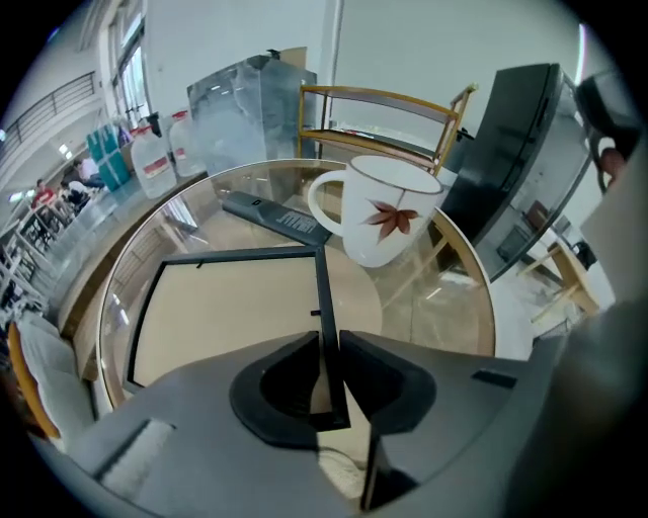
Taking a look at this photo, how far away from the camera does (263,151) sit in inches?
21.61

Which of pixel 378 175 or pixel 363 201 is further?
pixel 378 175

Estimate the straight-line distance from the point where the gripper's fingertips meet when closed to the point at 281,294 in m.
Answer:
0.053

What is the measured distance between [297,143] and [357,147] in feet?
1.114

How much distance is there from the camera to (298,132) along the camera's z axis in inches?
24.90

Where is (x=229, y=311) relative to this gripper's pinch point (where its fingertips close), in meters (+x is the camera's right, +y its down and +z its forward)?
(-0.093, -0.006, 0.008)

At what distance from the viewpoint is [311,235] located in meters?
0.172

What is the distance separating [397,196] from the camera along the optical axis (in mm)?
84

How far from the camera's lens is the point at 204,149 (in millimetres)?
605

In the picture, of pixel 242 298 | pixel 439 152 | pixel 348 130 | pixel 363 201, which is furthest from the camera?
pixel 348 130

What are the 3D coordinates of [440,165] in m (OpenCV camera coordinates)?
(0.461, -0.373, 0.474)

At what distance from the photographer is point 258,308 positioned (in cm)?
12.1

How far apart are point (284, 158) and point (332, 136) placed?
0.855 feet

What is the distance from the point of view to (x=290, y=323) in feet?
0.379

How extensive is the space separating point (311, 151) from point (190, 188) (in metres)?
0.764

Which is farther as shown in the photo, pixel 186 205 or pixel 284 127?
pixel 284 127

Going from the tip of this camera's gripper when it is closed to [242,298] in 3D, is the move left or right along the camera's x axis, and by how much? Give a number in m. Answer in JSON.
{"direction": "left", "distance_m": 0.082}

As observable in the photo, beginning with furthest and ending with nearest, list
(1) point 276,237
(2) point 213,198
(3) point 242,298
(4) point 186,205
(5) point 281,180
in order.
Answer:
1. (5) point 281,180
2. (2) point 213,198
3. (4) point 186,205
4. (1) point 276,237
5. (3) point 242,298

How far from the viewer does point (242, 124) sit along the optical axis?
47.3 centimetres

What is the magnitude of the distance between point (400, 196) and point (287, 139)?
31.48 inches

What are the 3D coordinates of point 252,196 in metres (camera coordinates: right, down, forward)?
(-0.111, -0.092, 0.208)

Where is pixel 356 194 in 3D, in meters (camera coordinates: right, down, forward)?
(0.022, -0.044, 0.102)

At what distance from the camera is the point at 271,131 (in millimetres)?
518

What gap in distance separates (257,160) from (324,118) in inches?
19.74

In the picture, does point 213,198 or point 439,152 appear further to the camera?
point 439,152

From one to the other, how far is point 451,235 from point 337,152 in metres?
0.935
